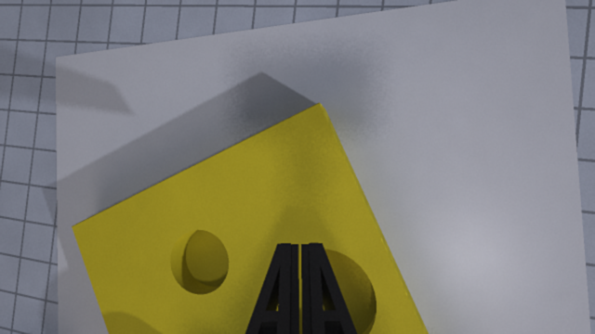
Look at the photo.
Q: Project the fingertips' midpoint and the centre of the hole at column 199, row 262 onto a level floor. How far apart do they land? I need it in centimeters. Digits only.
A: 6
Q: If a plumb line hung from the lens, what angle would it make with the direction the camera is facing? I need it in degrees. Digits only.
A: 14
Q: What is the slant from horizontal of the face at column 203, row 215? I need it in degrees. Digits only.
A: 0
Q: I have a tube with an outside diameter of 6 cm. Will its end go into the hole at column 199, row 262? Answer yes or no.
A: No
